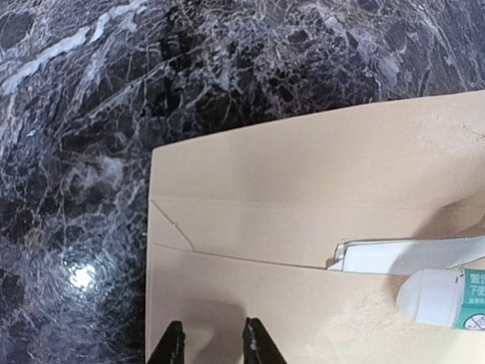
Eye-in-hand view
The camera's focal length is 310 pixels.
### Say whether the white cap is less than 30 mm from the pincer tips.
No

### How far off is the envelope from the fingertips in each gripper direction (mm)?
12 mm to the right, then 36 mm up, then 22 mm forward

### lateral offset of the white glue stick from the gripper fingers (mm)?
81 mm to the right

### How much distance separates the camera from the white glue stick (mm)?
About 76 mm

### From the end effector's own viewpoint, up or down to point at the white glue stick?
Up

